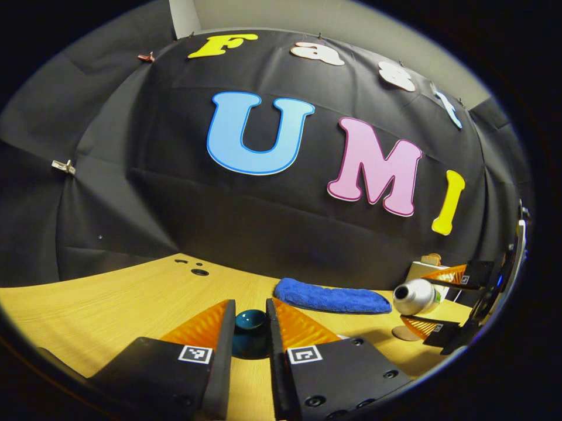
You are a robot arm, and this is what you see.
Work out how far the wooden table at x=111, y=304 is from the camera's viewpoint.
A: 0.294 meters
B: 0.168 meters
B
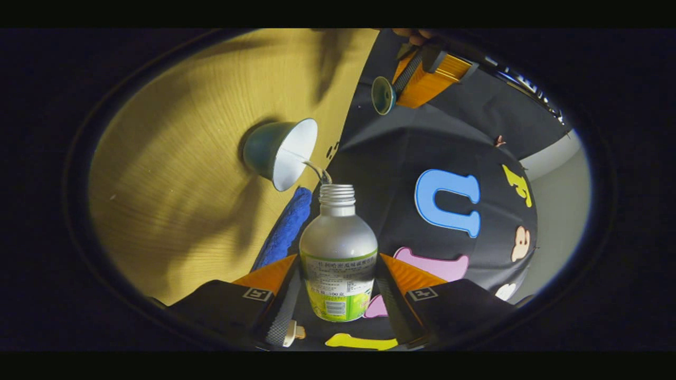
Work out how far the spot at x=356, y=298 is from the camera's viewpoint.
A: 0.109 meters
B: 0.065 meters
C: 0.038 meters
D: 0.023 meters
A
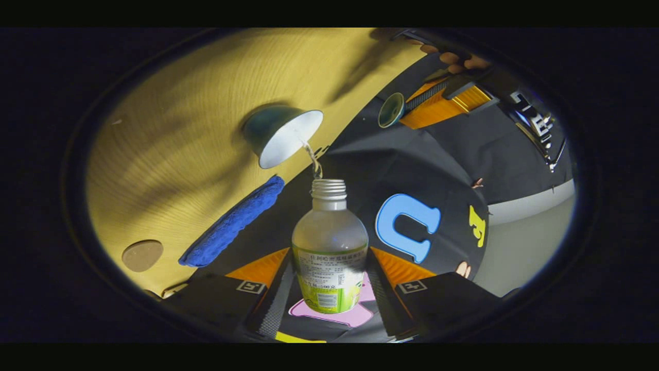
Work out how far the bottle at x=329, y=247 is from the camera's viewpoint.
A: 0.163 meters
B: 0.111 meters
B
